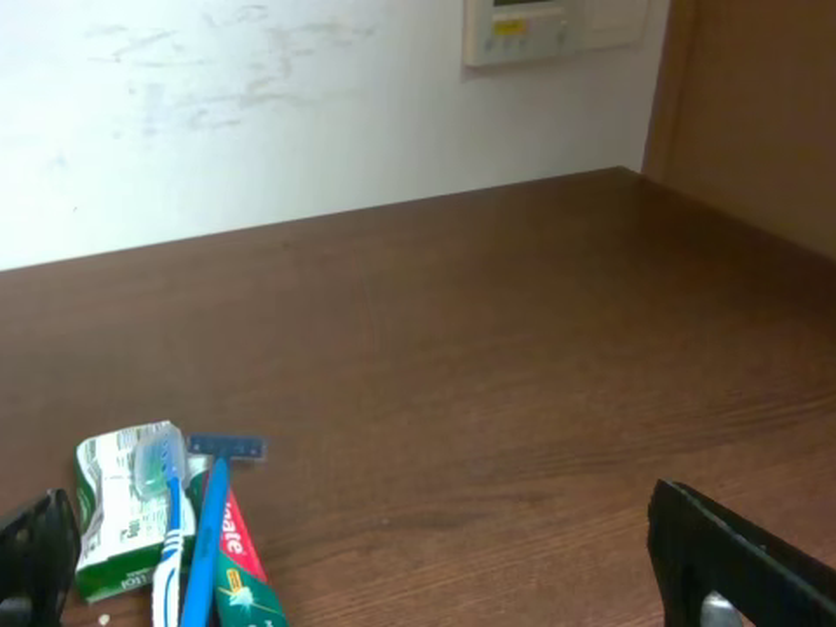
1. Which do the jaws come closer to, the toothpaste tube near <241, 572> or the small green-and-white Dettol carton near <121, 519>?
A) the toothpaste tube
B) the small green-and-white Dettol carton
A) the toothpaste tube
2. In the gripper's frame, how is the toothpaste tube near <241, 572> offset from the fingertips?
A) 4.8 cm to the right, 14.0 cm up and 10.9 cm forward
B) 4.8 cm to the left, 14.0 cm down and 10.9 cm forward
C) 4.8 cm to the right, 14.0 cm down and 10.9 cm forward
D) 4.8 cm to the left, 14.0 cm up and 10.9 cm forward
B) 4.8 cm to the left, 14.0 cm down and 10.9 cm forward
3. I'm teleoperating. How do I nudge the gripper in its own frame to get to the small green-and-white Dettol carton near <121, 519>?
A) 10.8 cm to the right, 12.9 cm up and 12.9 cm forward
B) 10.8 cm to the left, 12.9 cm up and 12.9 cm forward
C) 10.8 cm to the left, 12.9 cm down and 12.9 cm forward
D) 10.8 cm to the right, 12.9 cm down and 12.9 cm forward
C) 10.8 cm to the left, 12.9 cm down and 12.9 cm forward
